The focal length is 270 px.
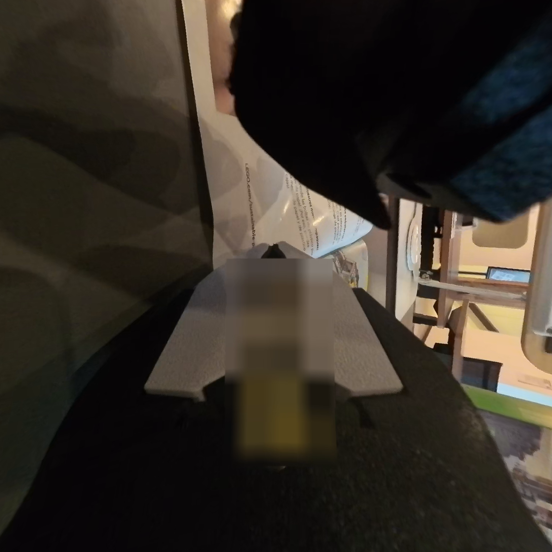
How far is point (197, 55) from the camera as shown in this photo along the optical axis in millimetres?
101

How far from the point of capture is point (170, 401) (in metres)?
0.063

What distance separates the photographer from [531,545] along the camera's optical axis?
0.045m

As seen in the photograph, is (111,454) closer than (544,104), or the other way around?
(544,104)

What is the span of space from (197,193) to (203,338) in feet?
0.199

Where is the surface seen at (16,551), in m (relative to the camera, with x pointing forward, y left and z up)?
(0.044, 0.040, -0.042)

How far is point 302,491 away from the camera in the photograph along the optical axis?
47mm

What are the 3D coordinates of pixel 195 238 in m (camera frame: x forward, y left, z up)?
(0.110, 0.033, 0.016)

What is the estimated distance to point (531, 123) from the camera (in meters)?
0.028

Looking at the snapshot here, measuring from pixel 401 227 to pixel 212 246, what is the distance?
0.333 m

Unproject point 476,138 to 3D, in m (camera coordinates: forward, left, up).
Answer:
(0.031, -0.023, 0.016)

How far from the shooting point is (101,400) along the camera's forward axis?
0.207 feet

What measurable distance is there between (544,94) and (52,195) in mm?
99

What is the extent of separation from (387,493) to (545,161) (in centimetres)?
5.3

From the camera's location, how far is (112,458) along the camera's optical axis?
54mm

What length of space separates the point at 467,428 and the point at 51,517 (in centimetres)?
7.9

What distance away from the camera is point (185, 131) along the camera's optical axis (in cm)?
10.1

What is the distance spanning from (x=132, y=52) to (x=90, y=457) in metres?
0.111

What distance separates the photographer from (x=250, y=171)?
0.131 metres
